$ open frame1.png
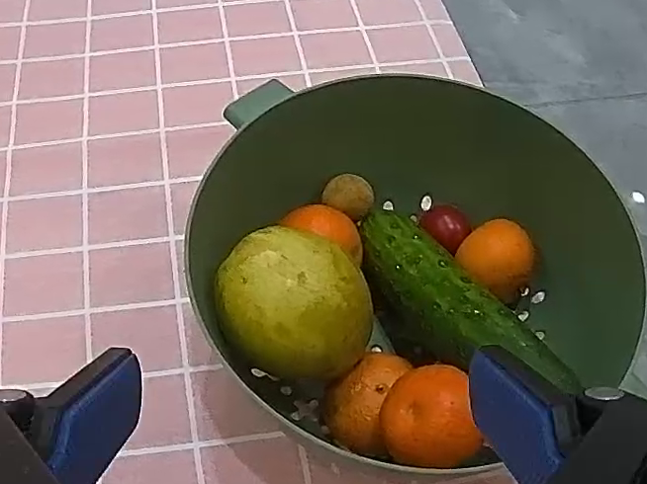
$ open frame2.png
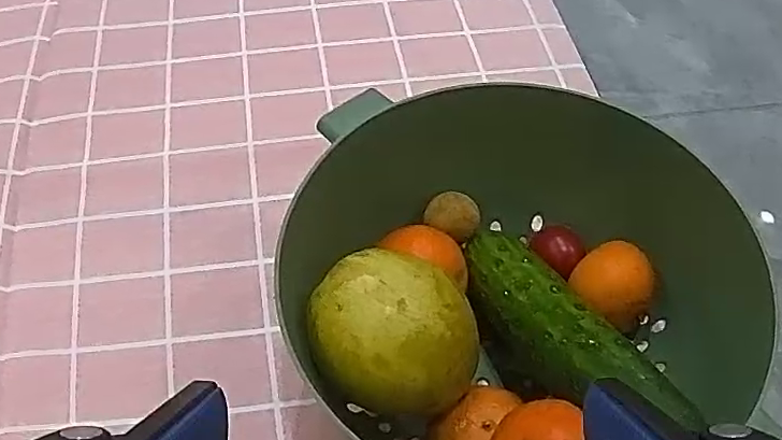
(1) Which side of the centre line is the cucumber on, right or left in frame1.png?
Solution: Right.
